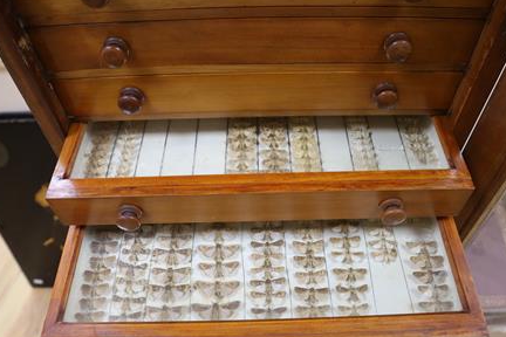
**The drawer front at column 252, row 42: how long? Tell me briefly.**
My estimate is 16.8 inches.

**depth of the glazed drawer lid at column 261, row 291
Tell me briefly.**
28.9 inches, roughly.

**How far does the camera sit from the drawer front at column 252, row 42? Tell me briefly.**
Depth: 26.5 inches.

